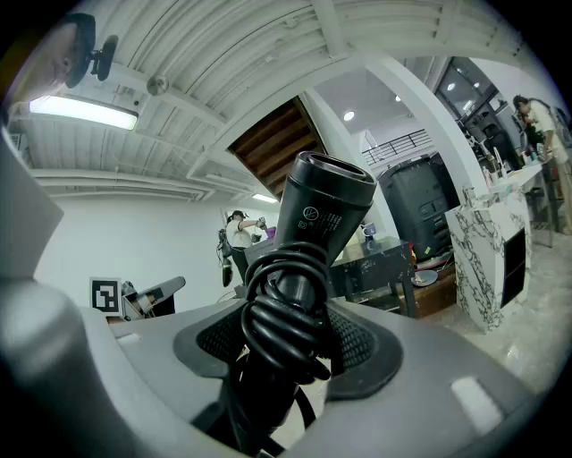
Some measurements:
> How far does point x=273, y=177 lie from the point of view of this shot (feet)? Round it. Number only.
8
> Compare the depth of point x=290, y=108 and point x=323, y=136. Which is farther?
point x=323, y=136
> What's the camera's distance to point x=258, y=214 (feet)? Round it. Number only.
14
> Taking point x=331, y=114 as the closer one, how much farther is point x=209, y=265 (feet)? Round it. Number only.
4
